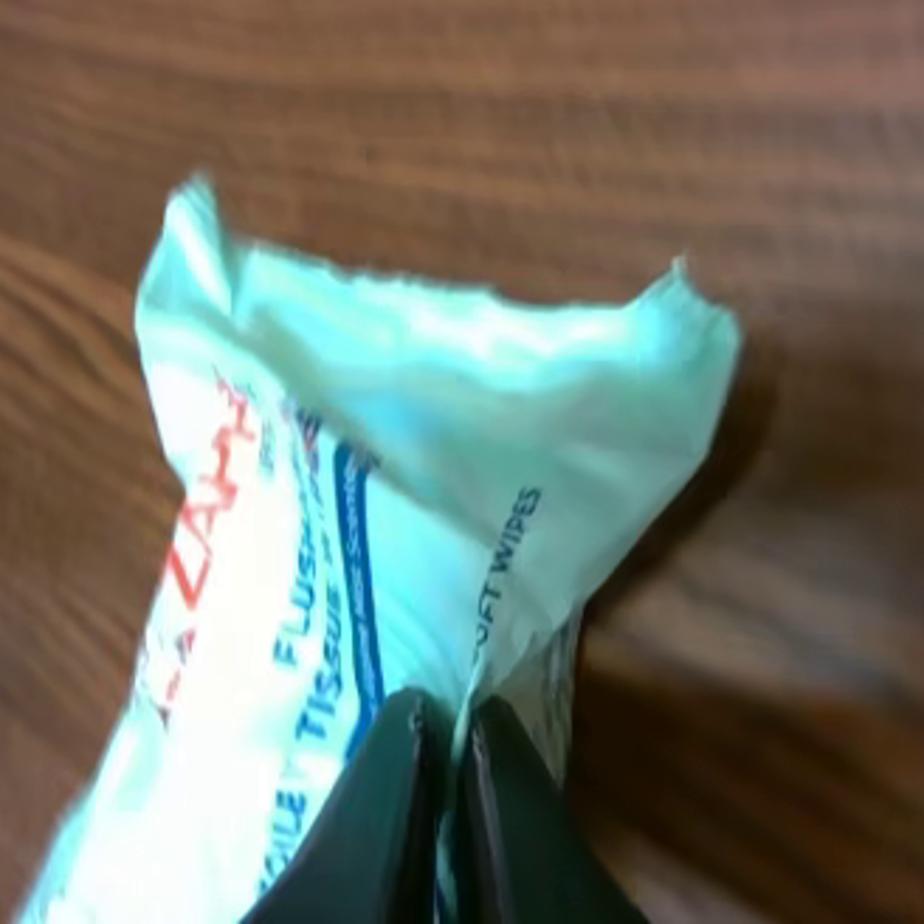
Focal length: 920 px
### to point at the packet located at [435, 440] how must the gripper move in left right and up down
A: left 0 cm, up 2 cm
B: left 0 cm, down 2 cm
A

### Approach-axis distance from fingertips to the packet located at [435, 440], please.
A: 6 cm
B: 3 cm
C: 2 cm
B

